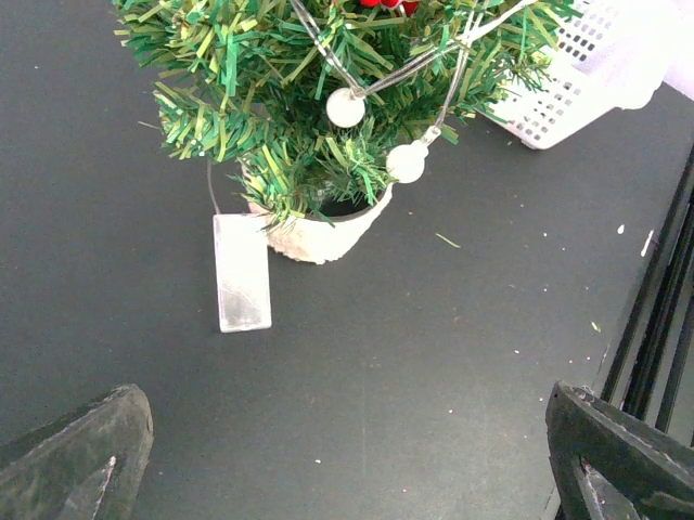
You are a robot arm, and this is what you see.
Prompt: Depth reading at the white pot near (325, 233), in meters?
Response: 0.279

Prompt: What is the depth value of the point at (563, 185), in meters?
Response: 0.442

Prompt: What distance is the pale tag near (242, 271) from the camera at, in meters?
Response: 0.288

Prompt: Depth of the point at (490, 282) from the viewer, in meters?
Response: 0.359

